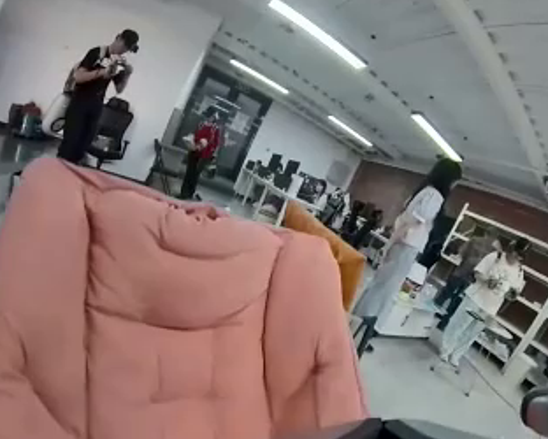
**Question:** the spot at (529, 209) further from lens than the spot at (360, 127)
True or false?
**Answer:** false

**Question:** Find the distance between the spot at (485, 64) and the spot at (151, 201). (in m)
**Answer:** 2.73

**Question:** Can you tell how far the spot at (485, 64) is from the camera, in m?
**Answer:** 1.80

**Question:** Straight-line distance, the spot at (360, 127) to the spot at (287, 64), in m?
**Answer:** 1.80

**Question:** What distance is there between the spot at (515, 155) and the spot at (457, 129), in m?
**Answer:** 0.99

